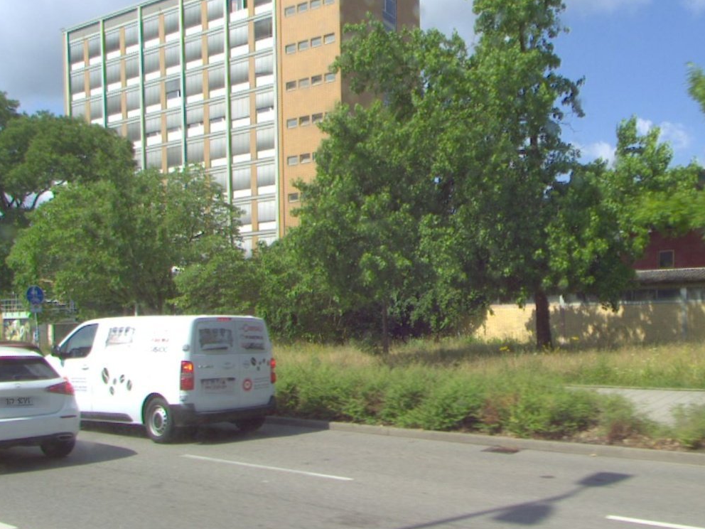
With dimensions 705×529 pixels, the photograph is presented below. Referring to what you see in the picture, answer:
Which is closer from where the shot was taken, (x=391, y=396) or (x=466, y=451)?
(x=466, y=451)

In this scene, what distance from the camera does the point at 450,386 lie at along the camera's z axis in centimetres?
1075

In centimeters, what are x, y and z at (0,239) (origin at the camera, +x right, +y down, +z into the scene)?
(-2586, -161, 5597)

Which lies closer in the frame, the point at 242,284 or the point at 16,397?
the point at 16,397

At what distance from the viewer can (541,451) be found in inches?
362

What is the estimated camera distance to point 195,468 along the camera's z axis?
8441mm

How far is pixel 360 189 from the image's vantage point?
2328cm

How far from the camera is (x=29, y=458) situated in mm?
9365

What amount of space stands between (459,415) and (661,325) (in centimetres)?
2080

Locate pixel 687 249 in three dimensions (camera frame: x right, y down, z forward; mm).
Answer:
(24675, -1135, 49232)

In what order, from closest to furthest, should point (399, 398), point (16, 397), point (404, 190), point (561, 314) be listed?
point (16, 397), point (399, 398), point (404, 190), point (561, 314)

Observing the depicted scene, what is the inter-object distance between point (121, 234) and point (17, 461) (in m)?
9.04

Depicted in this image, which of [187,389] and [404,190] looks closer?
[187,389]

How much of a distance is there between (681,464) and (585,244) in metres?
12.2

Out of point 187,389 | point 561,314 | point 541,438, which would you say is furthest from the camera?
point 561,314

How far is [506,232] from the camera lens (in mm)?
20172

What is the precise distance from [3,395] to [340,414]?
5284 millimetres

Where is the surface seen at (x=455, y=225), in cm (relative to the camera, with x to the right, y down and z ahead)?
(326, -118, 2193)

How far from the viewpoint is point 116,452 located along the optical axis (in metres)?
9.78

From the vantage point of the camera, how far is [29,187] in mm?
56026

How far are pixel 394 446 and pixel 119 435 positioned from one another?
4583 millimetres

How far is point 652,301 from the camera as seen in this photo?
28260 mm

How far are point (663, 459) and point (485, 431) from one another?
2.90 metres
